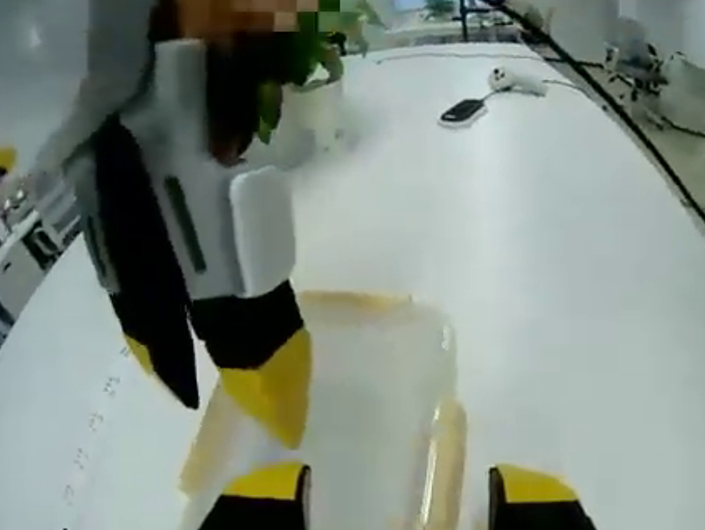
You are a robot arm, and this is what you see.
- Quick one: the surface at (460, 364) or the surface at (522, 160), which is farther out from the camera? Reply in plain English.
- The more distant is the surface at (522, 160).
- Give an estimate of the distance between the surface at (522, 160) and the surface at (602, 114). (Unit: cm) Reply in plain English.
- 29.6 centimeters
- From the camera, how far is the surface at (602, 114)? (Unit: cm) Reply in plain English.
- The camera is 48.1 centimeters from the surface at (602, 114).
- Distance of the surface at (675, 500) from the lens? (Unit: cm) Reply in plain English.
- 9.7 centimeters from the camera.
